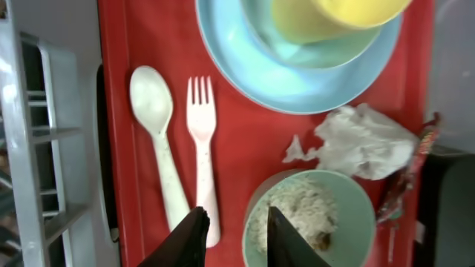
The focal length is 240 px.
[INFO] white fork position in the image: (202, 133)
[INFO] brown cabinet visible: no
